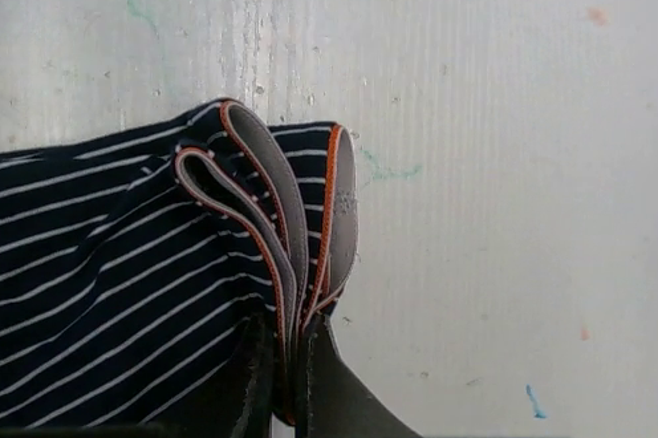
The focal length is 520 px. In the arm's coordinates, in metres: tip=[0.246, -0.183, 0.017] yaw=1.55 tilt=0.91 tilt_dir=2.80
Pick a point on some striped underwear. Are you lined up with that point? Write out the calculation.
Striped underwear: at (76, 282)
Spot straight below the gripper: (283, 318)
Gap right in the image ≈ -0.057 m
Gap up in the image ≈ 0.014 m
Image right, in the arm's axes = (cos(yaw), sin(yaw)) = (cos(1.55), sin(1.55)) = (0.021, 1.000)
Image up, in the arm's axes = (-sin(yaw), cos(yaw)) = (-1.000, 0.021)
Move = gap right * image right + gap up * image up = -0.057 * (0.021, 1.000) + 0.014 * (-1.000, 0.021) = (-0.015, -0.057) m
Goal = tip + move = (0.246, -0.183) + (-0.015, -0.057) = (0.231, -0.240) m
Distance to move = sqrt((-0.015)^2 + (-0.057)^2) = 0.059 m
Lined up (within 0.02 m)? 0.059 >= 0.02, so no
